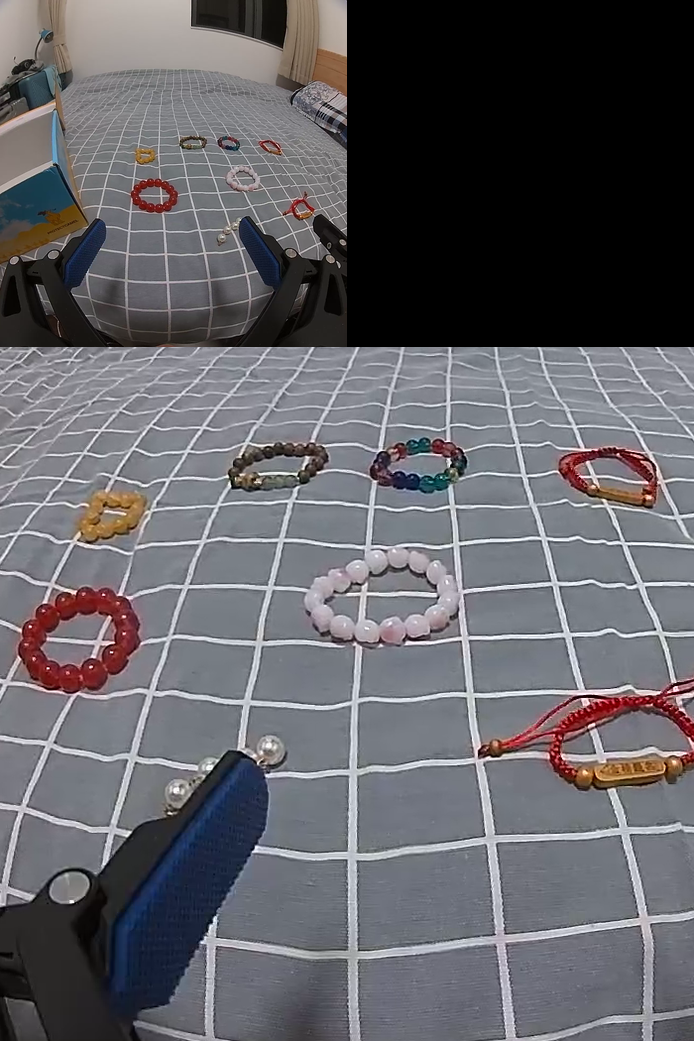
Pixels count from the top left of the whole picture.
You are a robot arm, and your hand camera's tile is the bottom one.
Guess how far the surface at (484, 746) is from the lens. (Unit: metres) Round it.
About 0.24 metres.
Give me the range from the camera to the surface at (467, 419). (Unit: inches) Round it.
About 17 inches.
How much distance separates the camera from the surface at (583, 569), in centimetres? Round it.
About 31 centimetres.
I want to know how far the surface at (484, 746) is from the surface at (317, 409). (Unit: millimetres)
About 341 millimetres.
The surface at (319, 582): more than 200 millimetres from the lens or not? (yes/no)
Yes.
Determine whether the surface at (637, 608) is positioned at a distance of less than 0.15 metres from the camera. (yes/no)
No.
